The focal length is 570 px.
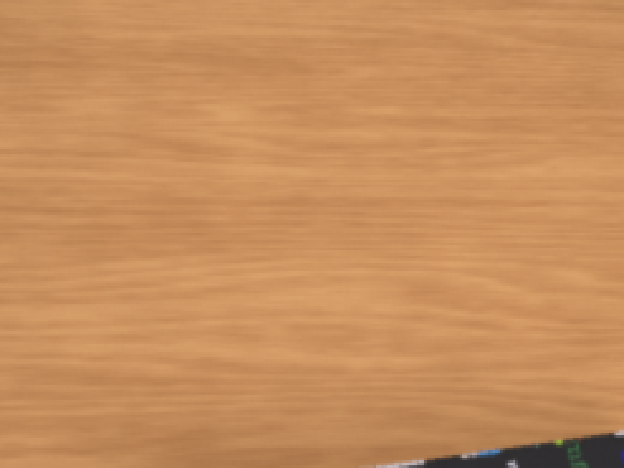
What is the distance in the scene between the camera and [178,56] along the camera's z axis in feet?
0.903

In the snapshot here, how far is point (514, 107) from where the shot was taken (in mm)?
256

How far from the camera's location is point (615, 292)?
22.0 centimetres

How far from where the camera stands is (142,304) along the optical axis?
0.231 metres

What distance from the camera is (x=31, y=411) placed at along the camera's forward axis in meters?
0.218

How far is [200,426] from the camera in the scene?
0.212 m

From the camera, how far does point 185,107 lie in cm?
26.4

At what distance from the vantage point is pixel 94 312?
0.758ft
